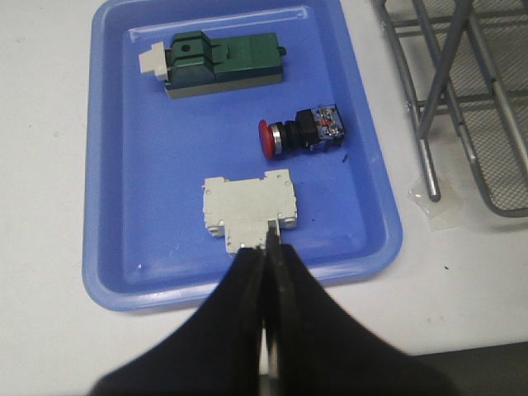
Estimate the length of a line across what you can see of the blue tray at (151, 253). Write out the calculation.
Real span ≈ 26.5 cm
Opposite edges: (87, 155), (380, 155)
Span in pixels = 380 - 87 = 293 px
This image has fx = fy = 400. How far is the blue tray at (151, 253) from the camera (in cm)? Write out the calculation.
Distance from the camera = focal length · real span / span in pixels = 400 · 26.5 / 293 = 36.2 cm
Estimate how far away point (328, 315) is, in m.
0.077
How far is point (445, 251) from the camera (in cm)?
35.5
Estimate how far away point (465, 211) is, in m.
0.367
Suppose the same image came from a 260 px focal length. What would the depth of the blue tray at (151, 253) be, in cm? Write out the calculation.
Distance from the camera = focal length · real span / span in pixels = 260 · 26.5 / 293 = 23.5 cm
